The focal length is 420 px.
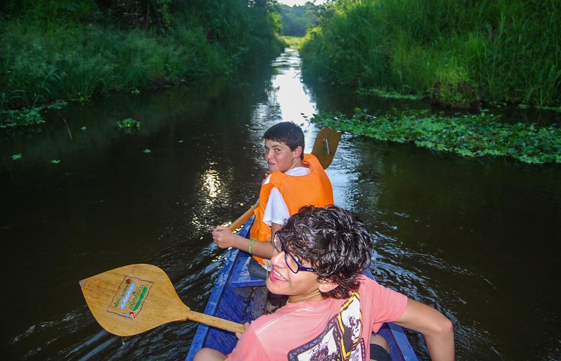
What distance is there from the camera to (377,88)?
12.9 meters

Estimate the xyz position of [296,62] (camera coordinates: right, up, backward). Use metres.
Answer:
(1.07, 7.61, -27.27)

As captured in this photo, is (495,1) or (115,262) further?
(495,1)

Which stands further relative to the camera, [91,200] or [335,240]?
[91,200]

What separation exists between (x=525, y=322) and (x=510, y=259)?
82 centimetres

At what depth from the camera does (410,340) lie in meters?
2.67

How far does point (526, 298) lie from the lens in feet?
10.2

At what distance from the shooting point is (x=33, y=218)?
4.24m

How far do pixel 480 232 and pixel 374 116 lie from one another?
220 inches

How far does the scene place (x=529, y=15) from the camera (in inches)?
397

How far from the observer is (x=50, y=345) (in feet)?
8.66

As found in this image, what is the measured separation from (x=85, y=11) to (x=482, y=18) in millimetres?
11646

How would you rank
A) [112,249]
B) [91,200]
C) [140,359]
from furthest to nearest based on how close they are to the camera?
[91,200]
[112,249]
[140,359]

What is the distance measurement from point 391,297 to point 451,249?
246 cm

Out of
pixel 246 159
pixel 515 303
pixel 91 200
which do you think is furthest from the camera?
pixel 246 159

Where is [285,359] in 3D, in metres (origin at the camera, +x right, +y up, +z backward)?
(0.01, -0.52, -1.22)

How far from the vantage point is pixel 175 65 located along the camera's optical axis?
14711 mm

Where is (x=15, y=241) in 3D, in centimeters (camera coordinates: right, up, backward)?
(-242, -55, -384)

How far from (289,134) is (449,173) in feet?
12.4

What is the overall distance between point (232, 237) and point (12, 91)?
789 centimetres

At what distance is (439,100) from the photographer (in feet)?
33.5

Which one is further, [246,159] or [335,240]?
[246,159]

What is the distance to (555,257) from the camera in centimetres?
359
